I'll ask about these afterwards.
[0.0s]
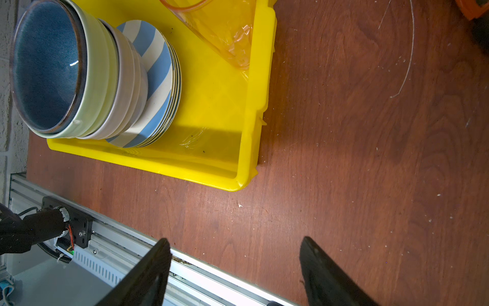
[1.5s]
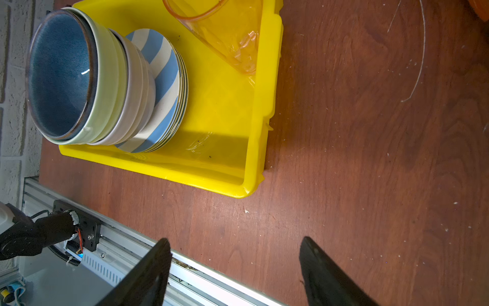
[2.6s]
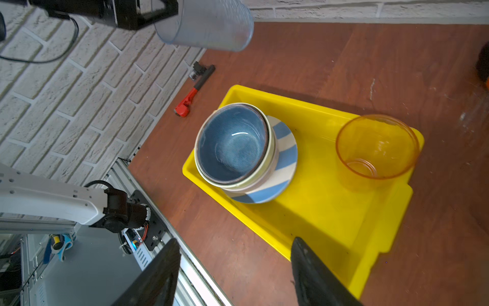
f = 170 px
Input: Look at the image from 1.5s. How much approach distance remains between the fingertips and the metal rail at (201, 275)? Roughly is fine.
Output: 5 inches
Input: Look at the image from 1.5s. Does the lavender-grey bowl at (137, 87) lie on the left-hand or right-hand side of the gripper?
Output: left
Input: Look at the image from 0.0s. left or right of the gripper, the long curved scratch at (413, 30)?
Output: right
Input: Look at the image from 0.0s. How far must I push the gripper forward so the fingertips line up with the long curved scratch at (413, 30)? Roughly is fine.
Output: 7 inches
